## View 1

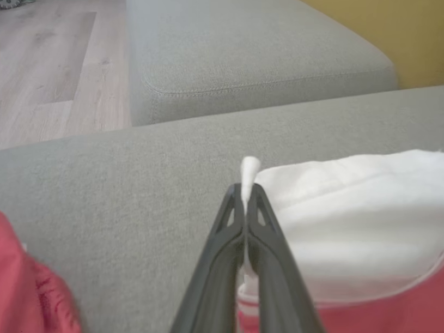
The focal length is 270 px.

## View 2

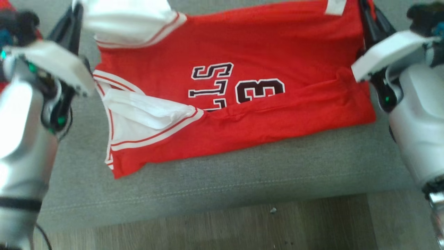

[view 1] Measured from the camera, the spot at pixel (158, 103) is 46.0 centimetres away.
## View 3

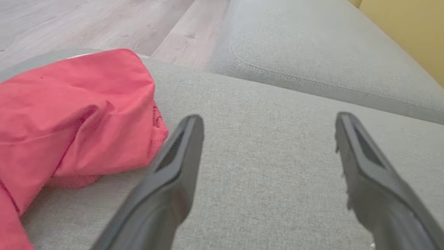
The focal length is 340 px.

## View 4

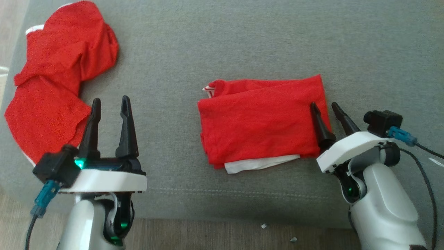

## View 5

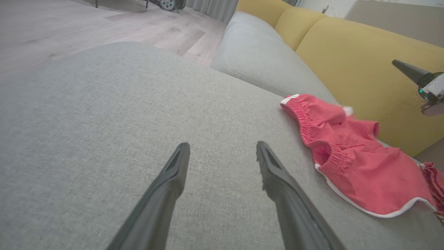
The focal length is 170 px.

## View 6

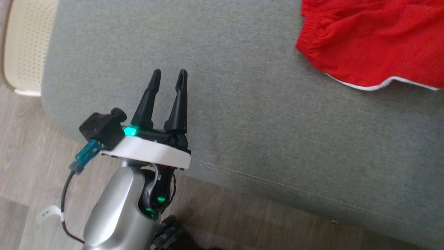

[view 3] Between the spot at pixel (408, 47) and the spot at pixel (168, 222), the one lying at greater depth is the spot at pixel (408, 47).
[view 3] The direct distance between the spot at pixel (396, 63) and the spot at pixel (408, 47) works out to 33.1 centimetres.
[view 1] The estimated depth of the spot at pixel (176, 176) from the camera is 24.9 centimetres.
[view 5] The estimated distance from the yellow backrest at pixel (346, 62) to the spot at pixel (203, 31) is 174.9 centimetres.
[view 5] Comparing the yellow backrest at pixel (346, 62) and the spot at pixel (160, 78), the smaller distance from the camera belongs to the spot at pixel (160, 78).
